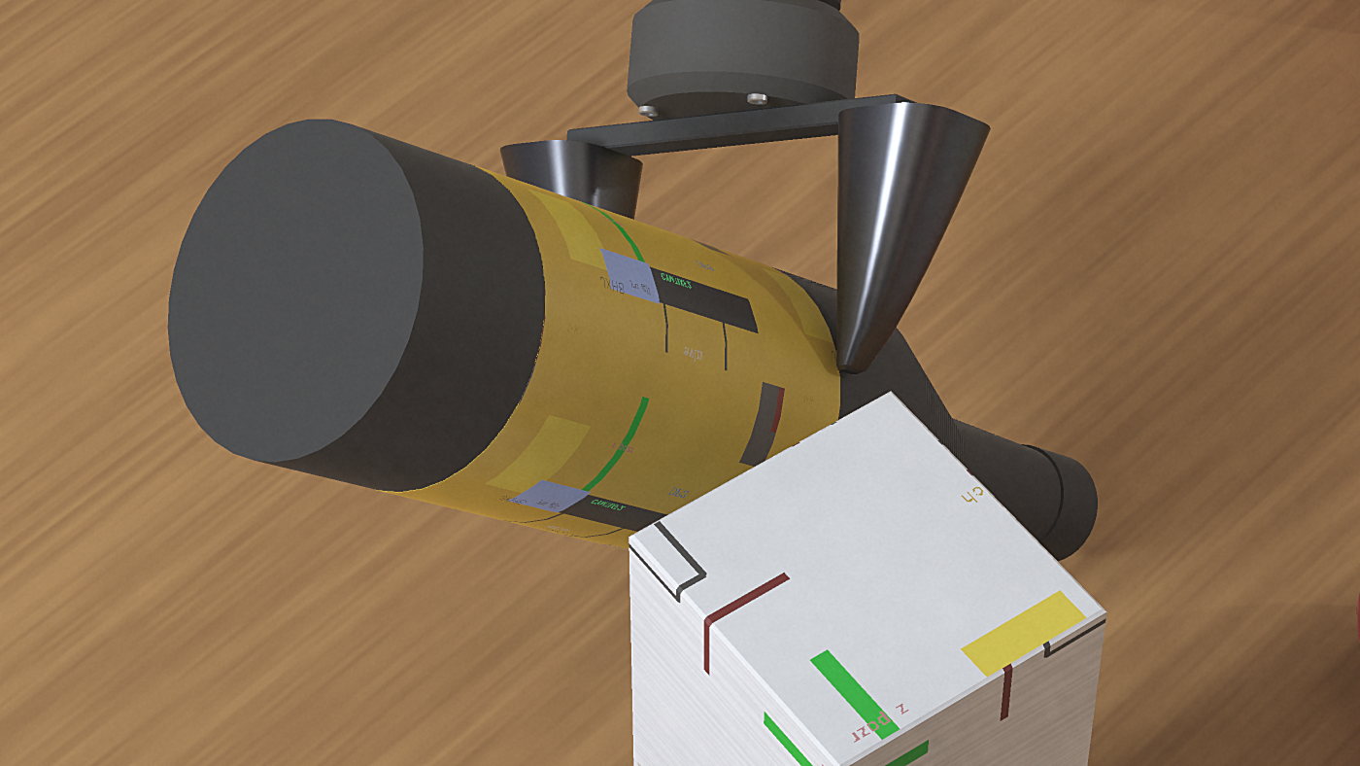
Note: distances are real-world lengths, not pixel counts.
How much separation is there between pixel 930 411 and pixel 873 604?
143 mm

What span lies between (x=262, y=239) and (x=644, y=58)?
0.470 feet

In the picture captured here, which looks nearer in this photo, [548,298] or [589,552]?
[548,298]

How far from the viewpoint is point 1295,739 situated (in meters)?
1.08

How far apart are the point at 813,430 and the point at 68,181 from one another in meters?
0.34

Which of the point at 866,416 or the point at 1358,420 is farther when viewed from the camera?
the point at 1358,420

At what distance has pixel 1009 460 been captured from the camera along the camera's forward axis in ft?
3.49

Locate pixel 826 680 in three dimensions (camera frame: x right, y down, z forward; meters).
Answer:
(0.031, 0.063, 0.851)

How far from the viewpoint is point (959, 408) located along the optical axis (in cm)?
115.6

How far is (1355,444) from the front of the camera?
3.763 feet

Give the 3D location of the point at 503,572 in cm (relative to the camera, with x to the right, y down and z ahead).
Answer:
(-4.9, 5.2, 111.8)

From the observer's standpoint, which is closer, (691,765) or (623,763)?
(691,765)

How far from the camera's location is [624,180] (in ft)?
3.37

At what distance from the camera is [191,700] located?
1.09 meters

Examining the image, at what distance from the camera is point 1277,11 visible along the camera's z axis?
1261mm

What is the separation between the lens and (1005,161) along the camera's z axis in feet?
4.00

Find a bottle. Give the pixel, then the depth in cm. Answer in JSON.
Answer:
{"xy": [522, 346], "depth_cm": 87.6}

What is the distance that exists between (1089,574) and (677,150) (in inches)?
7.41
